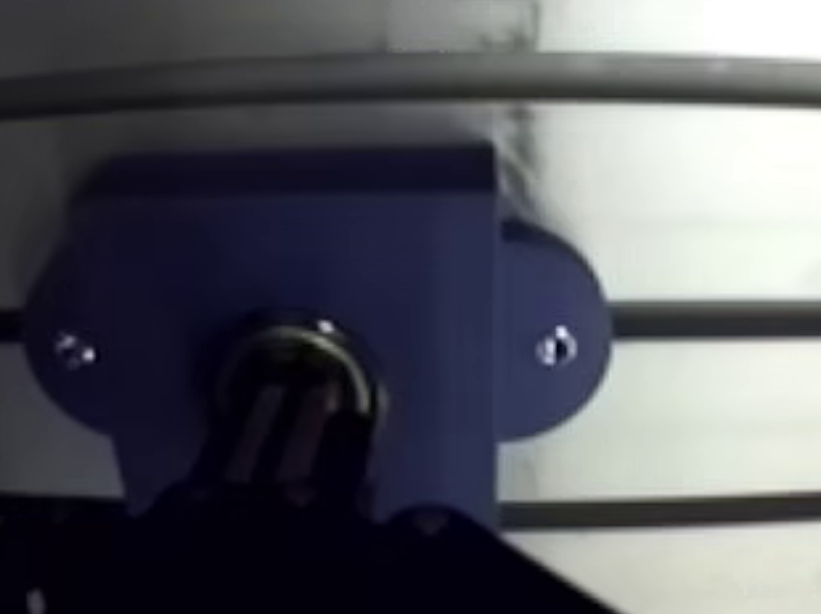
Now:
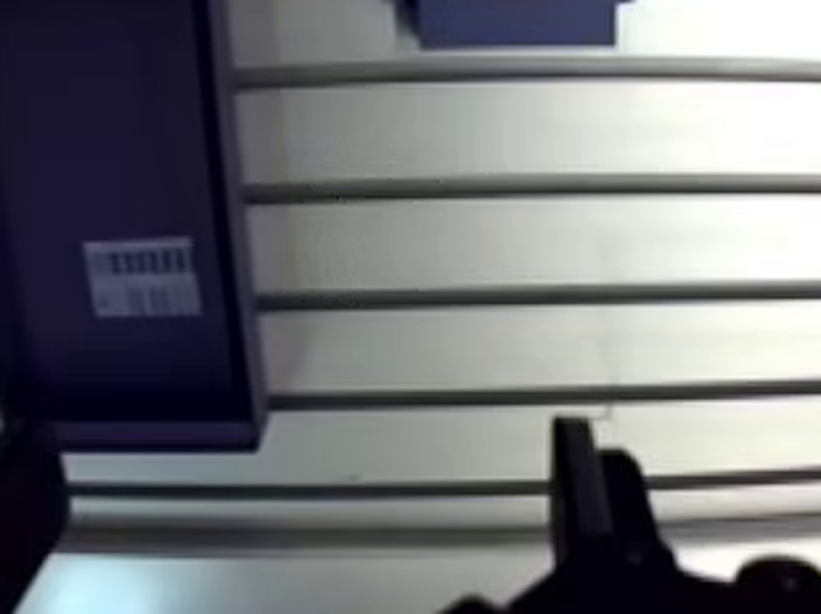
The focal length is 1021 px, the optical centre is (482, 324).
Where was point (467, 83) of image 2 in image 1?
hidden
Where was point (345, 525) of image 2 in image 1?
out of view
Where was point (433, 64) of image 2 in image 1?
hidden
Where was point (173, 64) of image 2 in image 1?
out of view
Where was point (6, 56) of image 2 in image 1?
out of view
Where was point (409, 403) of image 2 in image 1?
out of view
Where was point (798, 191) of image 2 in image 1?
out of view
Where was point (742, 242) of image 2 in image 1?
out of view
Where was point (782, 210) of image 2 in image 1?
out of view
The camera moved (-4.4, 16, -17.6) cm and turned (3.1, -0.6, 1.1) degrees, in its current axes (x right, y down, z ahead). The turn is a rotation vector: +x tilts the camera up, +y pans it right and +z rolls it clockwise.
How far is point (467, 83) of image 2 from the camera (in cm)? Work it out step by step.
Match in image 1: hidden, so can't triangulate
Estimated depth ≈ 40.4 cm
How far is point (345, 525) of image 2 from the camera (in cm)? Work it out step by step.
Match in image 1: out of view, so can't triangulate
Estimated depth ≈ 49.4 cm
